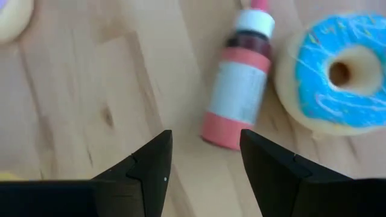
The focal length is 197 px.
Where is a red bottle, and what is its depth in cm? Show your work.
Pixel: (236, 101)
Edge pixels: (218, 66), (267, 79)
Apparent size = sqrt((267 - 218)**2 + (79 - 66)**2) = 51 px
Physical size ~ 3.4 cm
Depth = focal length * physical size / apparent size = 197 * 3.4 / 51 = 13.1 cm
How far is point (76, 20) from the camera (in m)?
0.184
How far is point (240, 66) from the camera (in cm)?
12.7
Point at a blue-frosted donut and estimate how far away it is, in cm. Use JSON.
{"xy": [328, 78], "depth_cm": 12.7}
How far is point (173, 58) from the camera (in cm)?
16.8
